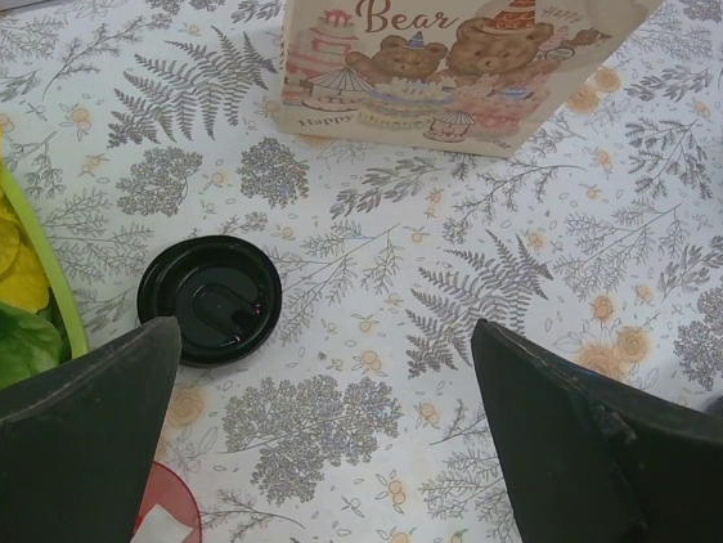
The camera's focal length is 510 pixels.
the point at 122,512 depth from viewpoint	109 mm
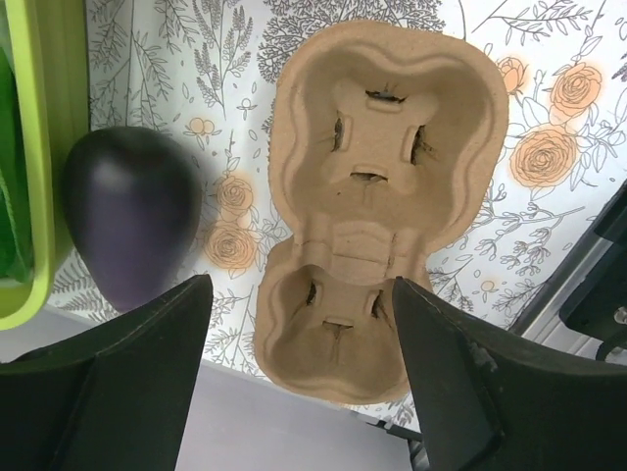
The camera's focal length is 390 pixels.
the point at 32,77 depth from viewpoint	170 mm
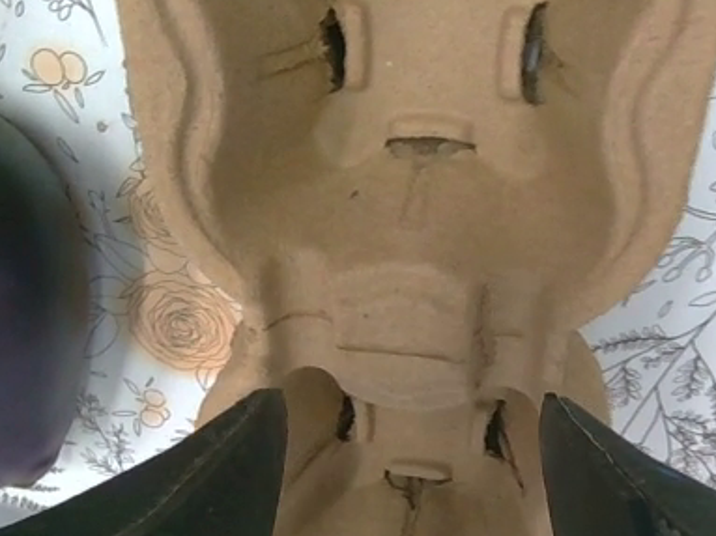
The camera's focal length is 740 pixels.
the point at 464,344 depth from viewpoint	149 mm
